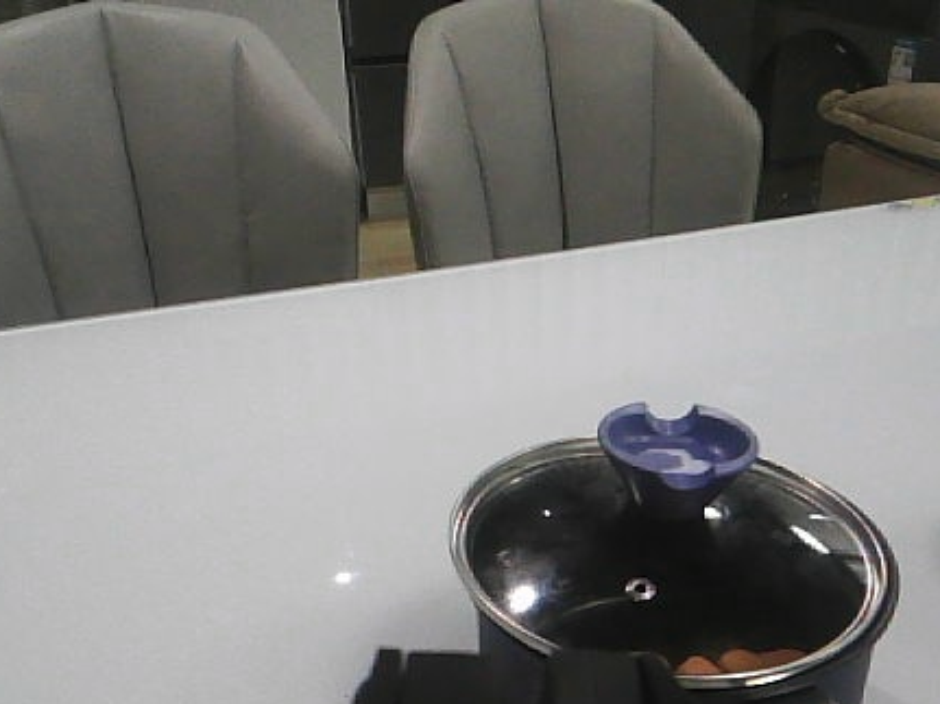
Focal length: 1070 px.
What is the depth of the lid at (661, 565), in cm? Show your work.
True size ≈ 16.7 cm
Edge pixels: (453, 541), (892, 592)
Apparent size = √((892 - 453)² + (592 - 541)²) = 442 px
Distance = focal length × true size / apparent size = 1070 × 16.7 / 442 = 40.4 cm
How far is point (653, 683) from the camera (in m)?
0.113
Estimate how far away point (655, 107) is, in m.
1.411
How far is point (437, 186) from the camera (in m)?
1.254
